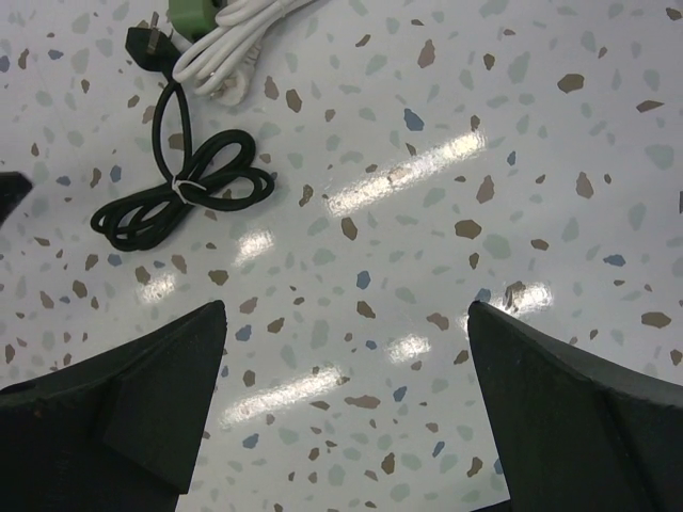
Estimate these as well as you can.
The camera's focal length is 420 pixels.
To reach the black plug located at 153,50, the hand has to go left.
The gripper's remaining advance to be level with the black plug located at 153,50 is 26.7 centimetres.
